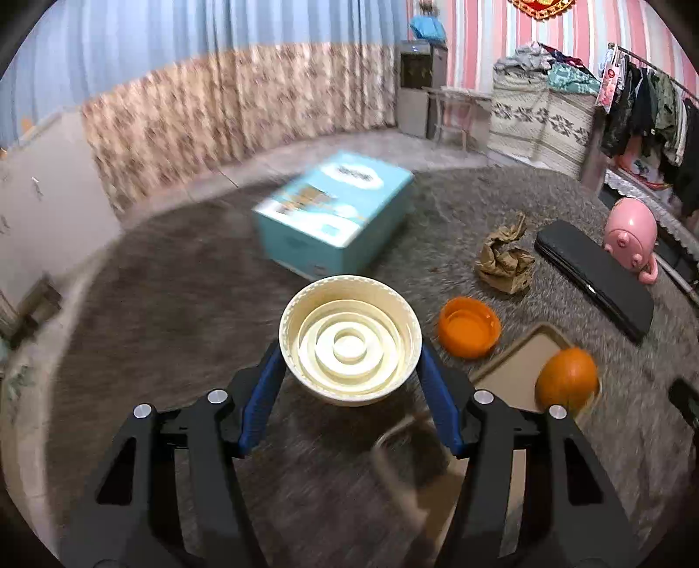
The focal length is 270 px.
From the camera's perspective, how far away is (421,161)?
1.802m

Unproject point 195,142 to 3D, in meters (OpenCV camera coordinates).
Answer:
(-1.144, -1.017, 1.592)

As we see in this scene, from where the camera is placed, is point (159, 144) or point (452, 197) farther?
point (159, 144)

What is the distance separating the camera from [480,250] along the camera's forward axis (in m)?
0.209

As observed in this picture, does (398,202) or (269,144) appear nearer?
(398,202)

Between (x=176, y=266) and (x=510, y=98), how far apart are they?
2146 mm

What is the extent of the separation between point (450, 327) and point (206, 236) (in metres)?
0.216

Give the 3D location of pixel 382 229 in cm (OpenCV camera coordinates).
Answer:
(2.4, -3.6, 19.3)

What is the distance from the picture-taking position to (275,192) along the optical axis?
0.274 meters

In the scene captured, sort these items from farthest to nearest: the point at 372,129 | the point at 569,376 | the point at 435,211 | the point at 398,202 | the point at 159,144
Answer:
the point at 372,129 > the point at 159,144 > the point at 435,211 > the point at 398,202 > the point at 569,376

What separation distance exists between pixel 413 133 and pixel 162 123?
225.1 centimetres

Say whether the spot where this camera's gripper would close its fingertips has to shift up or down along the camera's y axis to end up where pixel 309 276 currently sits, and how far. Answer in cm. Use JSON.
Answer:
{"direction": "up", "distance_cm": 3.6}

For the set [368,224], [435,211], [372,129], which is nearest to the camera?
[368,224]

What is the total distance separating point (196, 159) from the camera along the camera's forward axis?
66.02 inches

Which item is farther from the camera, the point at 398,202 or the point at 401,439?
the point at 398,202

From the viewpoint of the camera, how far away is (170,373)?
0.133 m

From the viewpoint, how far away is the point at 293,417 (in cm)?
12.1

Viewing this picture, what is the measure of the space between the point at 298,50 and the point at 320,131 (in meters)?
0.834

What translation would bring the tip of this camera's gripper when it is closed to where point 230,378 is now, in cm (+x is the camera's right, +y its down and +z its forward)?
(-6.6, 2.1, 0.4)

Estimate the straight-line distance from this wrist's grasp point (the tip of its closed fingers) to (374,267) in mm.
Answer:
81

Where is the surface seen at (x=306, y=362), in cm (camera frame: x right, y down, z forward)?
(-1.7, 3.4, 10.5)

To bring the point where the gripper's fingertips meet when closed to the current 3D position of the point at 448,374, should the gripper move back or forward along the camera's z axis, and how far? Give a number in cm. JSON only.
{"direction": "back", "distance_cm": 4.5}

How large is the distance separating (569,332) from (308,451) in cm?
19.0

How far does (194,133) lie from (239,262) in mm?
2011

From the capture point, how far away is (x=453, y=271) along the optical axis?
0.193 m

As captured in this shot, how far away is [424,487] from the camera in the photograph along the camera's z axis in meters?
0.092

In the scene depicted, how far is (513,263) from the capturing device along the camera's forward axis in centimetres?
16.3
